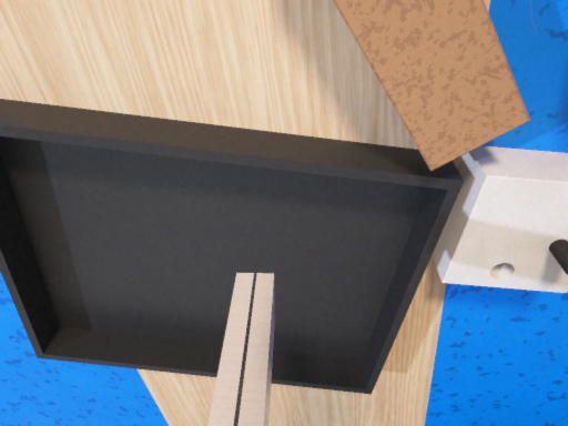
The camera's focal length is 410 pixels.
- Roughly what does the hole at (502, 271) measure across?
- ~1.1 cm
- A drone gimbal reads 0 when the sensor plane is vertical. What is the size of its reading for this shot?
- ~54 deg
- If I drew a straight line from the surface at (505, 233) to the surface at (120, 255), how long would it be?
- ~19.8 cm
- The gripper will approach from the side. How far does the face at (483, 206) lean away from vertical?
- ~89 deg
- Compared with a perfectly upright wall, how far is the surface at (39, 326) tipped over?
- ~1 deg
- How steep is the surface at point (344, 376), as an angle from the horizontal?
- ~90 deg
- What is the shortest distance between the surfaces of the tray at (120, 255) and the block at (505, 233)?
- ~0.7 cm
